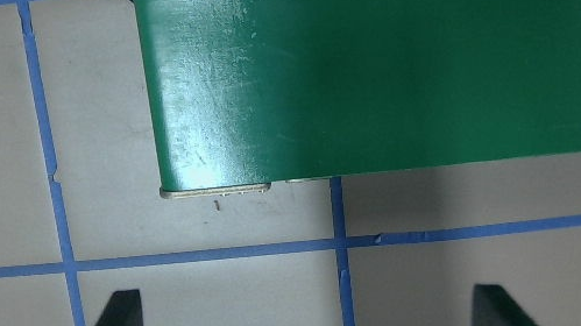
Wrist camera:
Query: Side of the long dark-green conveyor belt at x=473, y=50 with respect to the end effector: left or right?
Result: right
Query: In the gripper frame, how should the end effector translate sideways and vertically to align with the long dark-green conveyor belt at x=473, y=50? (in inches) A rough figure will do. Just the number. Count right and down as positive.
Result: [5, -3]
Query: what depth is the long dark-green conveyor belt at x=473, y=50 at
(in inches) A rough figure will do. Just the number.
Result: 14
